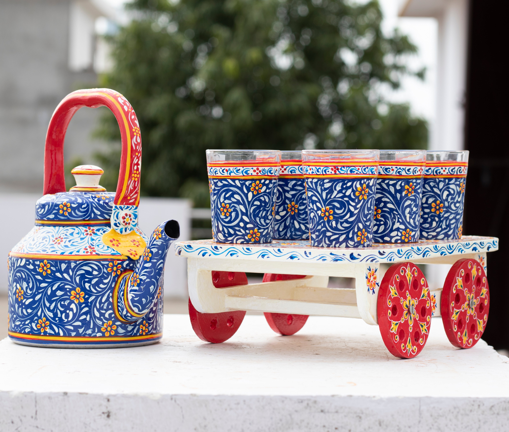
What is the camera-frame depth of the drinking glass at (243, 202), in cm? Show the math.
Edge pixels: (243, 149), (243, 243)
Real size across the view ≈ 8.1 cm
Size in the image = 243 − 149 = 94 px
Focal length ≈ 1310 px
Distance = focal length × real size ÷ size in the image = 1310 × 8.1 ÷ 94 = 112.9 cm
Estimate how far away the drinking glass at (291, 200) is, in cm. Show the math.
Edge pixels: (291, 150), (291, 239)
Real size across the view ≈ 8.1 cm
Size in the image = 239 − 150 = 89 px
Distance = focal length × real size ÷ size in the image = 1310 × 8.1 ÷ 89 = 119.2 cm
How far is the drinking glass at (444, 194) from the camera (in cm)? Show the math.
Edge pixels: (447, 150), (439, 239)
Real size across the view ≈ 8.2 cm
Size in the image = √((447 − 439)² + (239 − 150)²) = 89 px
Distance = focal length × real size ÷ size in the image = 1310 × 8.2 ÷ 89 = 120.7 cm
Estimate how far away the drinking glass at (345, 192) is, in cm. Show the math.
Edge pixels: (340, 149), (340, 247)
Real size across the view ≈ 8.2 cm
Size in the image = 247 − 149 = 98 px
Distance = focal length × real size ÷ size in the image = 1310 × 8.2 ÷ 98 = 109.6 cm
